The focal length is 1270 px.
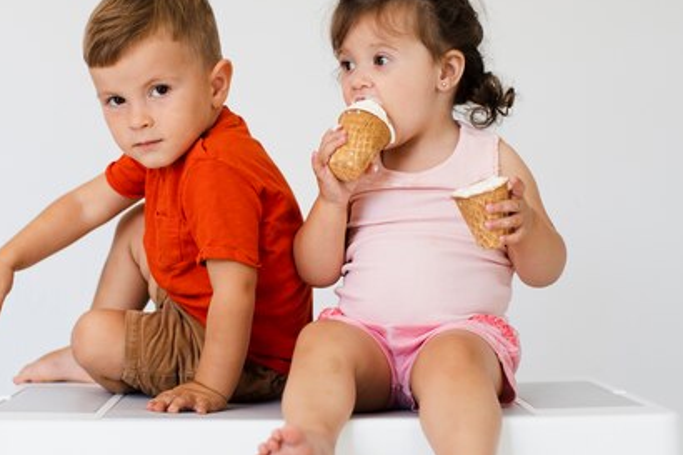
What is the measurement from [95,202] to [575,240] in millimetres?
1110

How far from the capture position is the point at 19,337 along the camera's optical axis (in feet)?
7.92

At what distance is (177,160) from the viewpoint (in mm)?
1480

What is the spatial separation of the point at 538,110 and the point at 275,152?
1.64 ft

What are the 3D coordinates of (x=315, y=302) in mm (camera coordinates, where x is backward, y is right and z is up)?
(-2429, -49, -143)

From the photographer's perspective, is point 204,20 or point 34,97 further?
point 34,97

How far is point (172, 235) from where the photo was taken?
1445 mm

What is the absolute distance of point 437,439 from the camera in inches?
47.6

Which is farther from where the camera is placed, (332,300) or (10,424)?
(332,300)

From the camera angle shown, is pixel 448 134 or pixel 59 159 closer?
pixel 448 134

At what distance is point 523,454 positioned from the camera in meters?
1.25

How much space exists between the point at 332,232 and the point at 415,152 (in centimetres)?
16

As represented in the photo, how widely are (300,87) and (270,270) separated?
0.98 meters

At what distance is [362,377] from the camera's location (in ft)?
4.34

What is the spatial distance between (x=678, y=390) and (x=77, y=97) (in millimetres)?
1271

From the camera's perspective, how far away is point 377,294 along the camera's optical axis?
143 centimetres

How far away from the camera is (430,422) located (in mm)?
1222

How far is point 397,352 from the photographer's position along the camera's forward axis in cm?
140

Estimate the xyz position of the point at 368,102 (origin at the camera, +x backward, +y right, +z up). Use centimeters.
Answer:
(-142, 3, 14)

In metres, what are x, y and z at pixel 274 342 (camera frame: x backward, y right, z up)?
(-1.49, -0.08, -0.13)

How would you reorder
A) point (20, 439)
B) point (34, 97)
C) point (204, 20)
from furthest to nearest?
point (34, 97) → point (204, 20) → point (20, 439)

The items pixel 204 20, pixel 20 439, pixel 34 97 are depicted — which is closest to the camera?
pixel 20 439

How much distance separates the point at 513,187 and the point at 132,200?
0.55 meters
